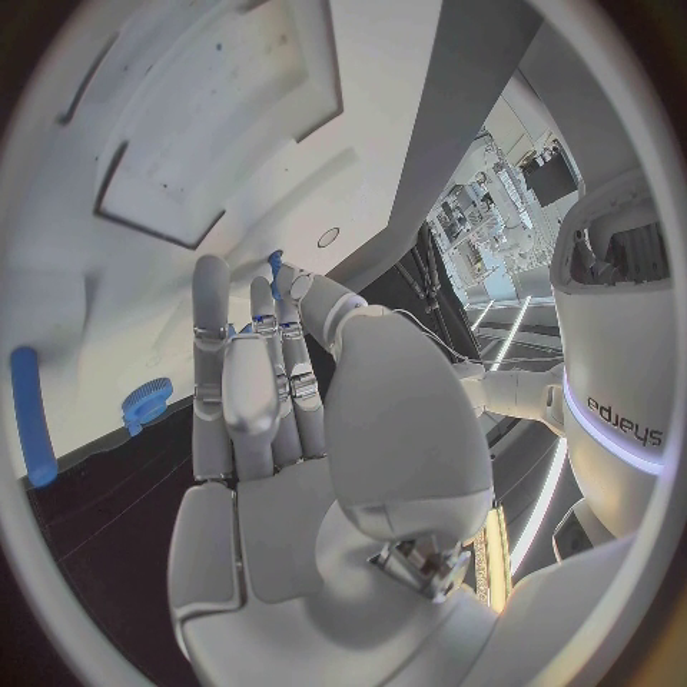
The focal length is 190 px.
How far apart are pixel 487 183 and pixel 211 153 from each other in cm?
304.9

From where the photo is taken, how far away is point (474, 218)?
239.4cm

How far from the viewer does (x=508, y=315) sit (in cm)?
305.5

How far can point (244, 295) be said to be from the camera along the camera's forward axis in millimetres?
146

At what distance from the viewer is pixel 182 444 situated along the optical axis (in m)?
0.61

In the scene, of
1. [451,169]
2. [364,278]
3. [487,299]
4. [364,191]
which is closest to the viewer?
[364,191]

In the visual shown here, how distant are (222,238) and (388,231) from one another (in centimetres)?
25.1

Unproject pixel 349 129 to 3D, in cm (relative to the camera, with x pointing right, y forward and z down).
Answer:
(0.6, 7.3, -8.5)

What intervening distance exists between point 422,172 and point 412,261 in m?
0.59

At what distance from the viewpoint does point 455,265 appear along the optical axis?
9.419 ft

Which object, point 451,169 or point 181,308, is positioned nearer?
point 181,308

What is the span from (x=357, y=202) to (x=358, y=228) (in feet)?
0.16

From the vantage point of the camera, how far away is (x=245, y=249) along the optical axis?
0.10 metres

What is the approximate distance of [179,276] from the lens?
3.16 inches

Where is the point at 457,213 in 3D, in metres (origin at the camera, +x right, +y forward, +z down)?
(2.009, 2.572, -1.722)

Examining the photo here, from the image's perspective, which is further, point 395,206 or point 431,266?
point 431,266

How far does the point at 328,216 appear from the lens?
0.441 feet

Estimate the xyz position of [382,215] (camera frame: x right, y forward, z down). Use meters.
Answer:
(0.053, 0.202, -0.119)

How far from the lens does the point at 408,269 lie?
686mm

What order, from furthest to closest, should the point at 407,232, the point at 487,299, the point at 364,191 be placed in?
the point at 487,299, the point at 407,232, the point at 364,191

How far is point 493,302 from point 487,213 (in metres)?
1.91

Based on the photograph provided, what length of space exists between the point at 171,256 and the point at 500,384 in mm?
557

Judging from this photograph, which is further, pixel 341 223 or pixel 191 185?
pixel 341 223
